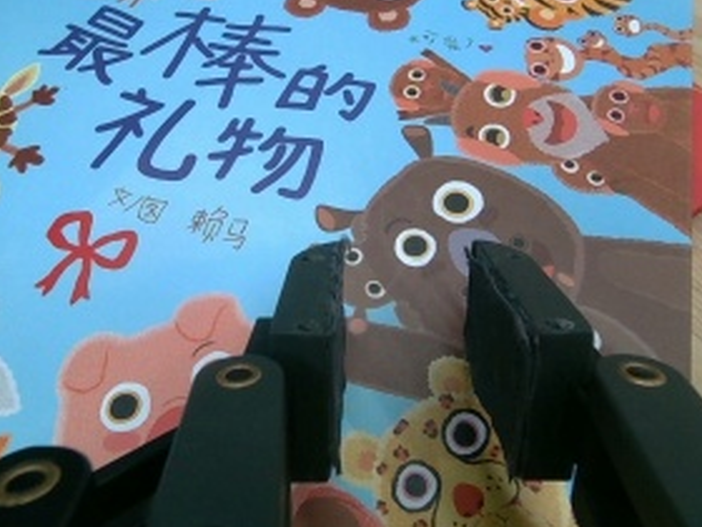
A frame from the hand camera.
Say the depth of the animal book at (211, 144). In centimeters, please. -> 14.0 centimeters
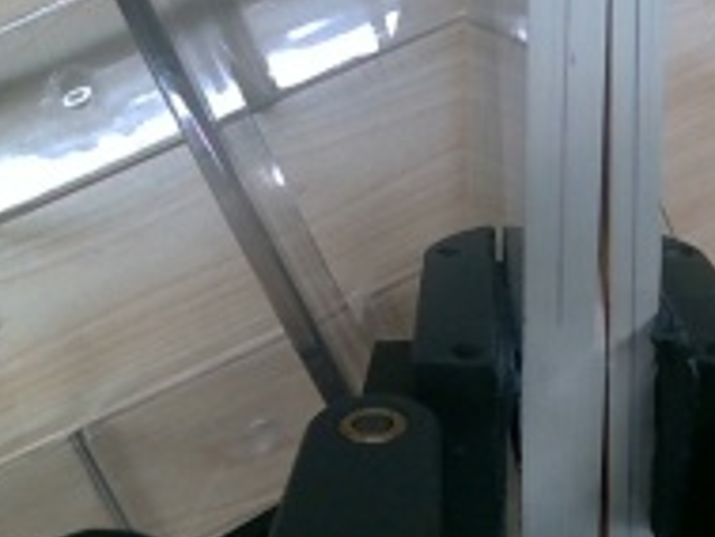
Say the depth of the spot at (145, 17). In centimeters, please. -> 8.8 centimeters
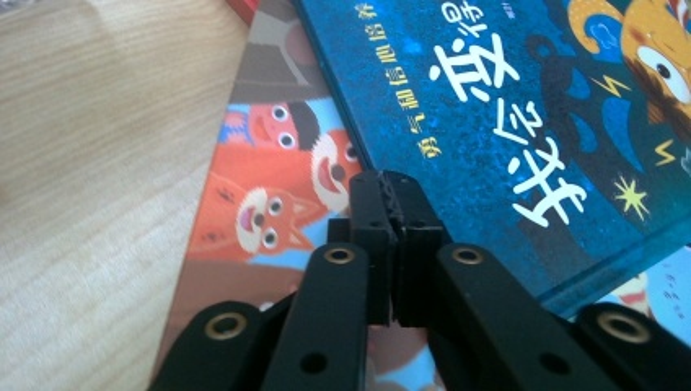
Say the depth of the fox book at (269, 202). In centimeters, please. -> 10.5 centimeters
